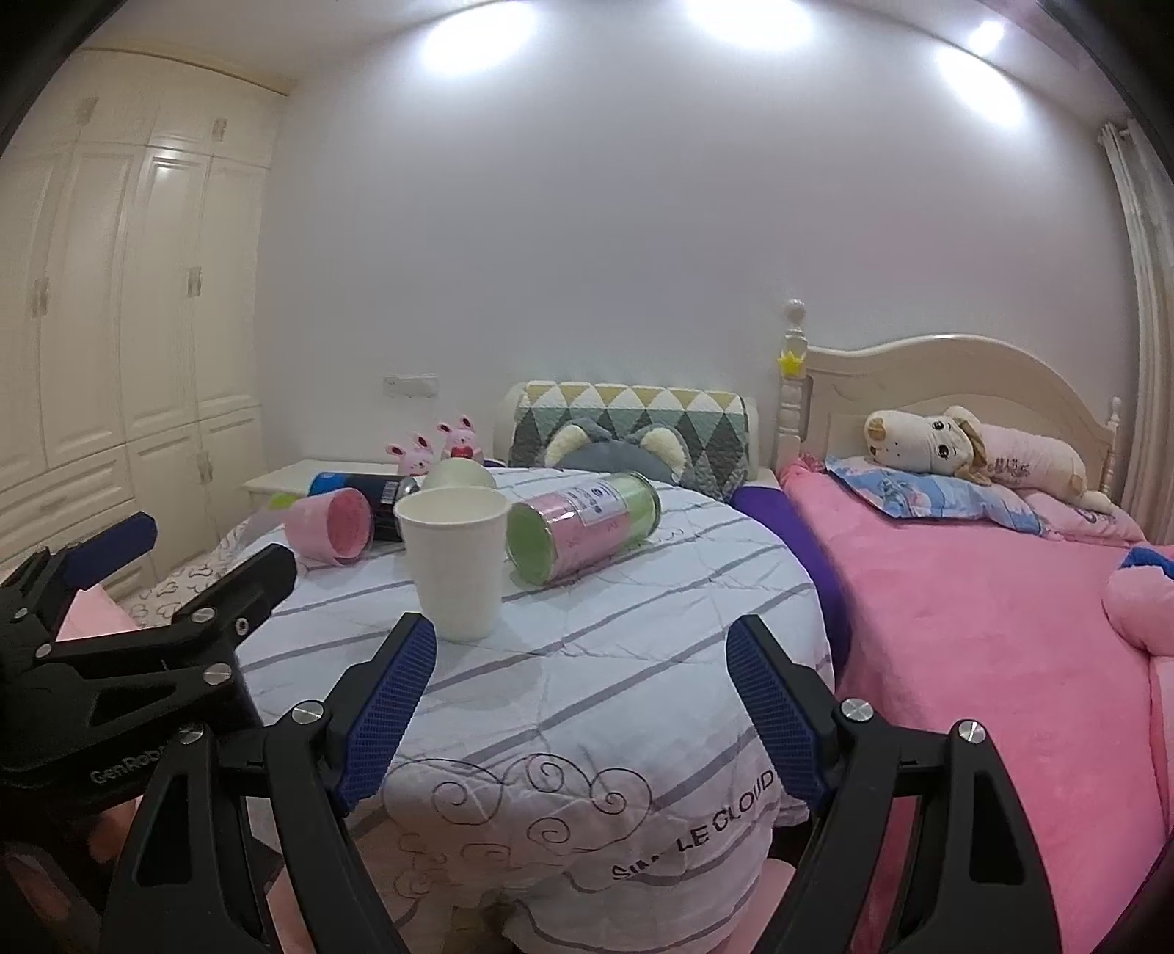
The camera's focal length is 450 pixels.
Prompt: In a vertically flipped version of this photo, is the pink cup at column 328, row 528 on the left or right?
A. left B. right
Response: A.

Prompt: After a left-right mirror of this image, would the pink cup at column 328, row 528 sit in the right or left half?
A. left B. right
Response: B.

